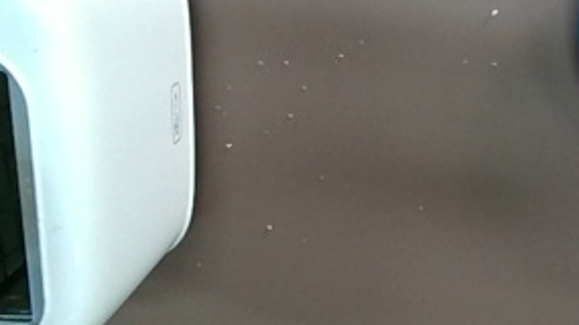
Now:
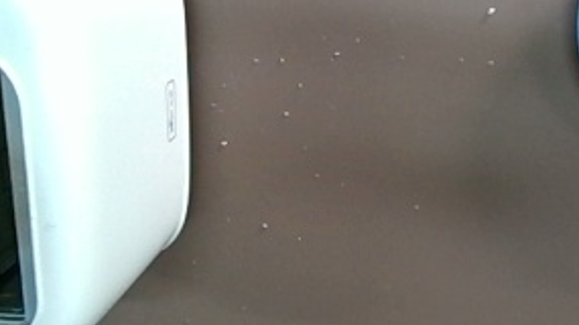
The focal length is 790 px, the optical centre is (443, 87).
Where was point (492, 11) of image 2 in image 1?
[495, 13]
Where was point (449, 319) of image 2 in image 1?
[453, 320]
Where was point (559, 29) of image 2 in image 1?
[562, 31]
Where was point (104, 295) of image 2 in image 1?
[110, 296]
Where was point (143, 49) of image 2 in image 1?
[148, 52]
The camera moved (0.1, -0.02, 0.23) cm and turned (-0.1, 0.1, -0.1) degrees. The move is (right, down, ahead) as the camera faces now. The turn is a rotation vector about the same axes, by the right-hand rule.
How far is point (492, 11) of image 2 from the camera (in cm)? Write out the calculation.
In image 1: (495, 13)
Lens distortion: small
With the camera's turn undone = (495, 13) rotated by (0.1, -0.1, 0.1) degrees = (494, 12)
Parallax in x = 494 − 492 = 2 px, too small to triangulate
Depth by eye ≈ 50.3 cm
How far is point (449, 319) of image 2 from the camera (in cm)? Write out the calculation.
In image 1: (453, 320)
Lens distortion: small
With the camera's turn undone = (453, 320) rotated by (0.1, -0.1, 0.1) degrees = (451, 319)
Parallax in x = 451 − 449 = 2 px, too small to triangulate
Depth by eye ≈ 55.9 cm
